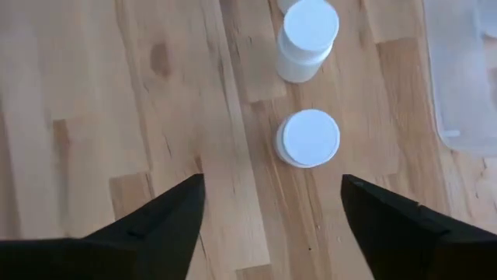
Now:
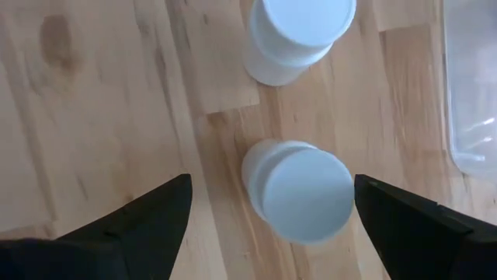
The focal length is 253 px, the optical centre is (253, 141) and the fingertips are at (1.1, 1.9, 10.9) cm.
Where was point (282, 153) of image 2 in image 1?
[293, 117]
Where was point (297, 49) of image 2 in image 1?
[304, 52]
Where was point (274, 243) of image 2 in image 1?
[295, 189]
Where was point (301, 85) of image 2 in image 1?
[316, 83]
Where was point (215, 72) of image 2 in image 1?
[256, 75]
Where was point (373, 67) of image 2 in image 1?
[371, 69]
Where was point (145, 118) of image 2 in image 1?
[210, 106]
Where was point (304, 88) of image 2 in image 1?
[319, 85]
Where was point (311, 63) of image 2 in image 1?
[317, 63]
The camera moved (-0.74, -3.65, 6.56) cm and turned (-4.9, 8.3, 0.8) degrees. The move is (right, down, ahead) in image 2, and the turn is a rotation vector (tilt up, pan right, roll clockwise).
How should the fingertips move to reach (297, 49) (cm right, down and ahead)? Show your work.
Match in image 1: (304, 52)
Lens distortion: small
With the camera's turn undone = (304, 52) rotated by (4.9, -8.3, -0.8) degrees = (266, 28)
Shift in x = 266 − 297 = -31 px
Pixels from centre = 266 − 253 = 13 px
Depth = (focal length × move right − pixels from centre × move ahead) / shift = (253 × (-0.74) − 13 × 6.56) / (-31) = (-187.22 − 85.28) / (-31) = -272.5 / (-31) = 8.8 cm
Right of the camera = (x − centre x) × depth / focal length = (297 − 253) × 8.8 / 253 = 1.5 cm
Down from the camera = (y − centre y) × depth / focal length = (49 − 141) × 8.8 / 253 = -3.2 cm
Offset = (right, down, depth) − fingertips = (1.5, -3.2, 8.8) − (1.1, 1.9, 10.9) = (0.4, -5.1, -2.1) cm
Would closing now pinch that exact spot? no
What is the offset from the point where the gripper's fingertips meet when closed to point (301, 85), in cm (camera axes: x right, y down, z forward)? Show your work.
Match in image 1: (316, 83)
Lens distortion: small
With the camera's turn undone = (316, 83) rotated by (4.9, -8.3, -0.8) degrees = (278, 61)
Shift in y = 61 − 85 = -24 px
Pixels from centre = 61 − 141 = -80 px
Depth = (focal length × move down − pixels from centre × move ahead) / shift = (253 × (-3.65) − (-80) × 6.56) / (-24) = (-923.45 − (-524.8)) / (-24) = -398.65 / (-24) = 16.6 cm
Right of the camera = (x − centre x) × depth / focal length = (301 − 253) × 16.6 / 253 = 3.1 cm
Down from the camera = (y − centre y) × depth / focal length = (85 − 141) × 16.6 / 253 = -3.7 cm
Offset = (right, down, depth) − fingertips = (3.1, -3.7, 16.6) − (1.1, 1.9, 10.9) = (2.0, -5.6, 5.7) cm
Would closing now pinch that exact spot? no
